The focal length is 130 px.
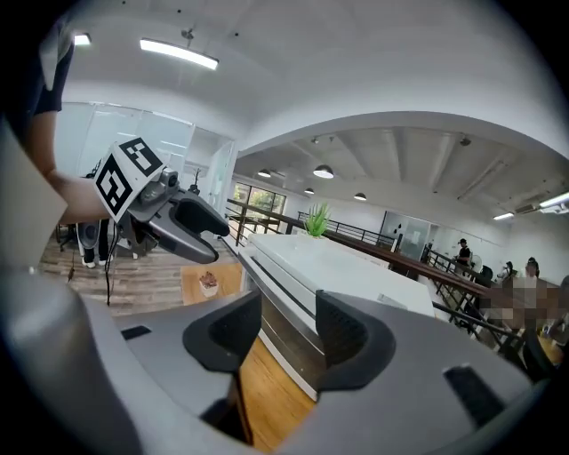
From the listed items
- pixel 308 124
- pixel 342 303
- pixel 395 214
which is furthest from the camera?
pixel 395 214

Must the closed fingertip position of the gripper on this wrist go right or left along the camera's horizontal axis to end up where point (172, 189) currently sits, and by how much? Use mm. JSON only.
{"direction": "left", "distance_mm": 159}

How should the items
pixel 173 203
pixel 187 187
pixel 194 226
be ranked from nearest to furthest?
pixel 173 203
pixel 194 226
pixel 187 187

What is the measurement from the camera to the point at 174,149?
1.954 metres

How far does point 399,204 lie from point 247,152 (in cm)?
562.6

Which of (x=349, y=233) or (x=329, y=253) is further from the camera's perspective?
(x=349, y=233)

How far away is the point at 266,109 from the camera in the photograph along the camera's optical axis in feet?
7.113

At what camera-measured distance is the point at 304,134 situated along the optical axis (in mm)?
1577

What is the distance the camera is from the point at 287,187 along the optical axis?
18.920 feet

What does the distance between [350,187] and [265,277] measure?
20.465ft

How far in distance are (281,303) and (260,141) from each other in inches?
100.65

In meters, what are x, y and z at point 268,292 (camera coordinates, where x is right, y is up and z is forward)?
(-0.030, -0.101, 0.191)

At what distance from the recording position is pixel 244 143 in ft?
8.612

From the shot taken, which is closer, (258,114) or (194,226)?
(194,226)

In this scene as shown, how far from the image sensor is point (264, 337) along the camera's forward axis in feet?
0.953

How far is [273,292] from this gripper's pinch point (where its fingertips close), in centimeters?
8.7

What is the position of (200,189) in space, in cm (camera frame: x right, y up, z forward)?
(-296.3, 123.6, 401.0)

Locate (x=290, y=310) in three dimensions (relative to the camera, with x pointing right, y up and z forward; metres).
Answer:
(0.003, -0.106, 0.152)

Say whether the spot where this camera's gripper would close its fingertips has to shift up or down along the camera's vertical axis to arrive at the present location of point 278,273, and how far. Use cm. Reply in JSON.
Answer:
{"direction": "down", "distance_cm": 3.7}

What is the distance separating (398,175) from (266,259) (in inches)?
227.01

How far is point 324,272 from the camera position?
22.4 centimetres

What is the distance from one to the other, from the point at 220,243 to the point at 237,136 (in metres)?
2.455

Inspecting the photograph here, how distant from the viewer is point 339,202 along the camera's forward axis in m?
6.155

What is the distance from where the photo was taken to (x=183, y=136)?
1.966 meters

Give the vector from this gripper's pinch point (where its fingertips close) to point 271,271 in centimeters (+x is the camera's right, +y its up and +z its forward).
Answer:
(-2.6, -3.9, 15.6)

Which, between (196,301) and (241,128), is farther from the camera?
(241,128)

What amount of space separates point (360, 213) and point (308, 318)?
20.839 feet
